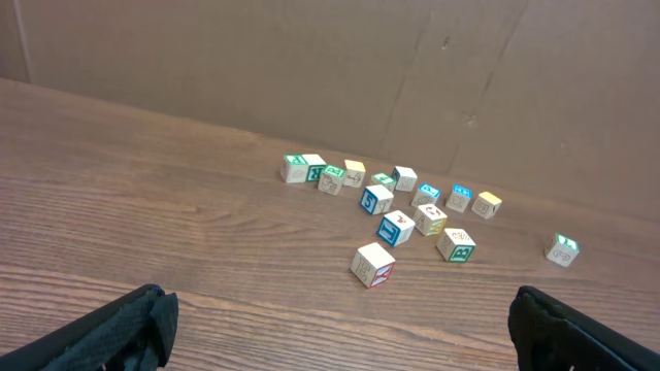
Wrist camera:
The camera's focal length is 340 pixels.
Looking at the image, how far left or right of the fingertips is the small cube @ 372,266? 4.2cm to the right
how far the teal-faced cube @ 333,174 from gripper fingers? 38.7cm
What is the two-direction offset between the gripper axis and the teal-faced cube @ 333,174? 0.4cm to the right / 12.4cm down
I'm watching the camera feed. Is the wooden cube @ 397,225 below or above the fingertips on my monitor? above
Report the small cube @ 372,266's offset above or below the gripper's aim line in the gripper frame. 14.7cm down
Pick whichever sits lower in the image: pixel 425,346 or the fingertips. pixel 425,346
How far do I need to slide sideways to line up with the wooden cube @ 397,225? 8.1cm to the right
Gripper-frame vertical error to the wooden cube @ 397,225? 15.0cm down
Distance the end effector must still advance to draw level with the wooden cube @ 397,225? 27.5cm
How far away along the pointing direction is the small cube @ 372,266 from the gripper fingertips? 19.5cm
